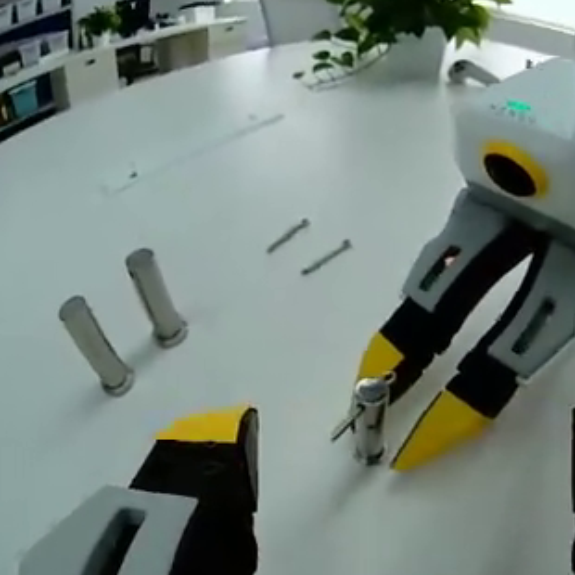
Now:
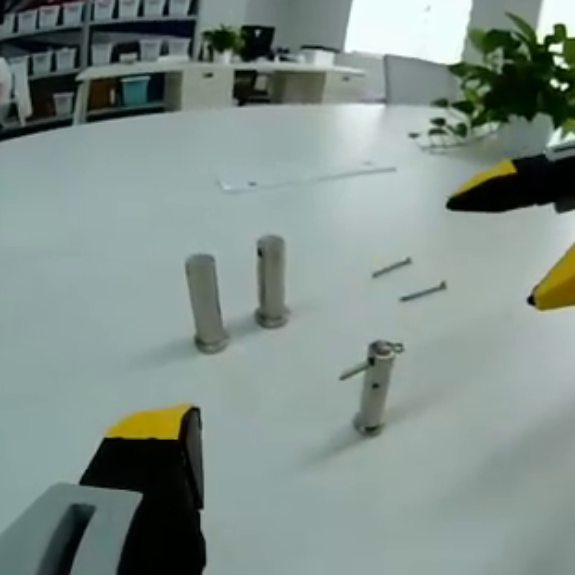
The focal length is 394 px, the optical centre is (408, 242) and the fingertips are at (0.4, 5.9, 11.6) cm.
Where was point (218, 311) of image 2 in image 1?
[110, 350]
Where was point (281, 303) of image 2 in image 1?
[173, 316]
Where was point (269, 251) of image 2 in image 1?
[141, 268]
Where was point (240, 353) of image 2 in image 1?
[145, 386]
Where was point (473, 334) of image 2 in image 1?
[387, 297]
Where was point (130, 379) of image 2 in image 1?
[57, 446]
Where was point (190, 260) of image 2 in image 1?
[63, 307]
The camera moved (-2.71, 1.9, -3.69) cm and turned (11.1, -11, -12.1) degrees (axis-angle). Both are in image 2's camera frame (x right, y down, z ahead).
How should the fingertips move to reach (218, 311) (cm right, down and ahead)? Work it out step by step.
Same point in image 1: (110, 350)
Lens distortion: noticeable, but triangulation still works here
Corrected for the turn = (110, 350) rotated by (-11.1, 11, 12.1) degrees = (181, 363)
Disparity in y = 363 − 311 = 52 px
Pixels from centre = 363 − 242 = 121 px
Depth = (focal length × move down − pixels from centre × move ahead) / disparity = (394 × 1.9 − 121 × (-3.69)) / 52 = (748.6 − (-446.49)) / 52 = 1195.09 / 52 = 23.0 cm
Right of the camera ≈ -12.2 cm
Down from the camera ≈ 4.5 cm
Offset = (right, down, depth) − fingertips = (-12.2, 4.5, 23.0) − (0.4, 5.9, 11.6) = (-12.6, -1.4, 11.4) cm
Is that point where the fingertips would close? no
